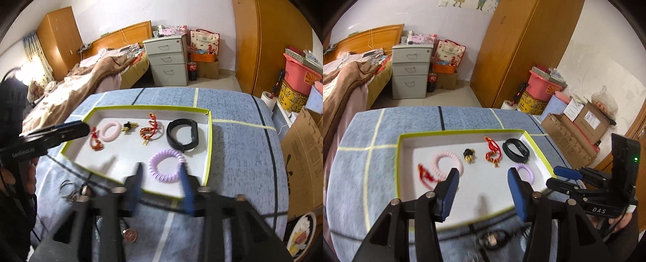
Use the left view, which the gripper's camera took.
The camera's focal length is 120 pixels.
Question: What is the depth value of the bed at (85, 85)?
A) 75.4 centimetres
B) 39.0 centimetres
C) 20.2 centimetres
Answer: A

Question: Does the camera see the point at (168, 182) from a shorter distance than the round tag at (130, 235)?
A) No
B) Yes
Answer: A

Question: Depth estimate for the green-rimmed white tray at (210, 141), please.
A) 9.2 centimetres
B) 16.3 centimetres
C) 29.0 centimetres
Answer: B

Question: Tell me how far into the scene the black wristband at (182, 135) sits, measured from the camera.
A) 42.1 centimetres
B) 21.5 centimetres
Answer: B

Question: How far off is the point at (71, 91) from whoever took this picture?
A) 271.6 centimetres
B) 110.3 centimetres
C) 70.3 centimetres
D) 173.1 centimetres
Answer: C

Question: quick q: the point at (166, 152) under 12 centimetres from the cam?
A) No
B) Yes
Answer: A

